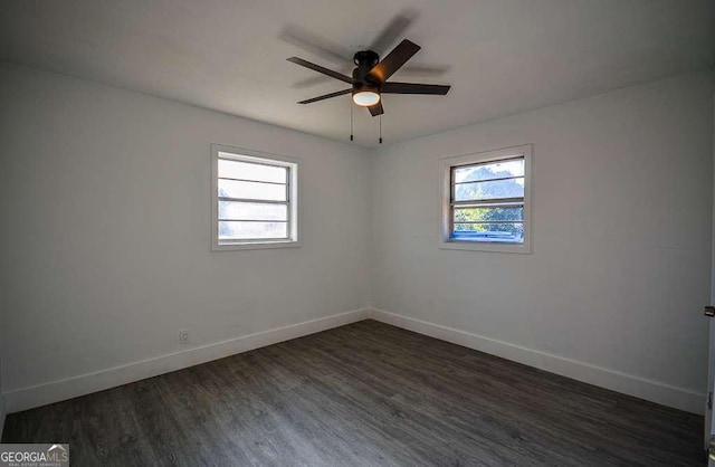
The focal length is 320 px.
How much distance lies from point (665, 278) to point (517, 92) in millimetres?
1937

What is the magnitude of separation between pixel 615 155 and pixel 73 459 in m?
4.48

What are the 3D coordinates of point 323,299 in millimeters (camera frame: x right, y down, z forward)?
(-463, 903, 4391)

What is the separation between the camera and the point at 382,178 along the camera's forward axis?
15.7 feet

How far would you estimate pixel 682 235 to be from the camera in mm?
2510

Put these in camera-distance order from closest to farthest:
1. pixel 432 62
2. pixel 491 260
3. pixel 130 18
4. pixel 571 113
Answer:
pixel 130 18, pixel 432 62, pixel 571 113, pixel 491 260

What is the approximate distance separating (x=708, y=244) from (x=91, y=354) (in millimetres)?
4936

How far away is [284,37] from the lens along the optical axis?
2.05 metres

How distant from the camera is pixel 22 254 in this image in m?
2.42

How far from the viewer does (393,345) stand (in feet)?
12.5

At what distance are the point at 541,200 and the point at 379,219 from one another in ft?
7.25

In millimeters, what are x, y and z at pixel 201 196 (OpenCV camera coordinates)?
(-1592, -382, 3303)

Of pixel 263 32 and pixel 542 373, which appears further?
pixel 542 373

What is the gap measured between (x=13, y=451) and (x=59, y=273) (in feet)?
3.97

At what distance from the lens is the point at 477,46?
2.14 metres

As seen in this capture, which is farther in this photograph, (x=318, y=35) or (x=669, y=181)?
(x=669, y=181)

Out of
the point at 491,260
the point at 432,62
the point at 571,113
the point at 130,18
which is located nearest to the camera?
the point at 130,18

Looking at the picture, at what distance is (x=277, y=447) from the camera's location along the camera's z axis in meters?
2.05

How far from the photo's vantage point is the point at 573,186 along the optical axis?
3025 mm

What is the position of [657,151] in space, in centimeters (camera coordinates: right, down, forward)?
(242, -66, 261)

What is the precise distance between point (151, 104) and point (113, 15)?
1.22 meters

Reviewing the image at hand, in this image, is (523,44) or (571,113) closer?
(523,44)

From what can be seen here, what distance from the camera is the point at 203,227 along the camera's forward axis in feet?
10.9
